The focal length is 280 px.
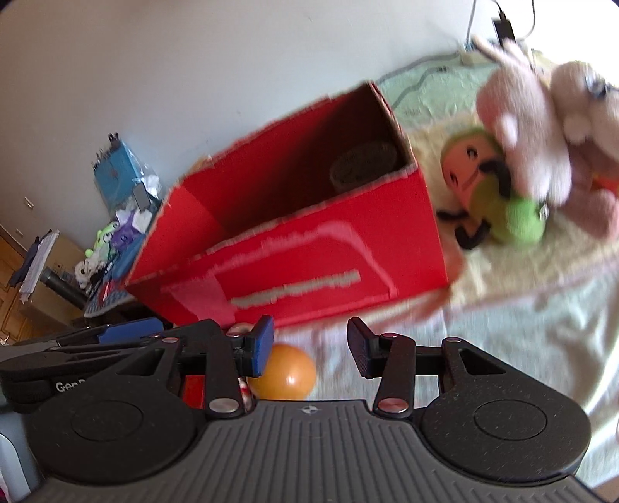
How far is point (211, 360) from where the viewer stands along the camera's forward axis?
7.5 centimetres

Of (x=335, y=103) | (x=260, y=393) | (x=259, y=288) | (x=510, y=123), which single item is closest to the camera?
(x=510, y=123)

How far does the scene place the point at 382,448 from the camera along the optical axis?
0.136ft

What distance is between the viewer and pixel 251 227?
0.451 metres

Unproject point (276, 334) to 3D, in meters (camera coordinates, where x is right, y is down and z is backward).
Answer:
(-0.037, 0.090, -0.294)

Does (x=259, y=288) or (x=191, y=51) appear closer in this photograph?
(x=259, y=288)

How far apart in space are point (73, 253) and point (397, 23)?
4.802ft

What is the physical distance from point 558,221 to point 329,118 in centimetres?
27.6

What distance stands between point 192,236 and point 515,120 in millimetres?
398

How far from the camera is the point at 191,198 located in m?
0.397

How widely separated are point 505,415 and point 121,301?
2.498 ft

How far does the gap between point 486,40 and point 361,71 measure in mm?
336

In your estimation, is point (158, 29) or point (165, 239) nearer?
point (165, 239)

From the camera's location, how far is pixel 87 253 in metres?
0.876

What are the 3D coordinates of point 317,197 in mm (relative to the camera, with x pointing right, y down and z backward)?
(9, -74, -404)

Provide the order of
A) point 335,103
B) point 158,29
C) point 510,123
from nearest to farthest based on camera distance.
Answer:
point 510,123 → point 335,103 → point 158,29

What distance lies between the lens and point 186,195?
386 mm

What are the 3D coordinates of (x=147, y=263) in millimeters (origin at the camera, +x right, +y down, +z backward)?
(-188, 15, -293)

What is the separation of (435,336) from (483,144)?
6.85 inches

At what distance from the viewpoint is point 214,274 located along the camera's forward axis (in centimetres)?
22.4

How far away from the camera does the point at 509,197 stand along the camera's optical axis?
0.189m

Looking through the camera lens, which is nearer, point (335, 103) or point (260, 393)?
point (260, 393)

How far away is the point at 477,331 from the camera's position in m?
0.196
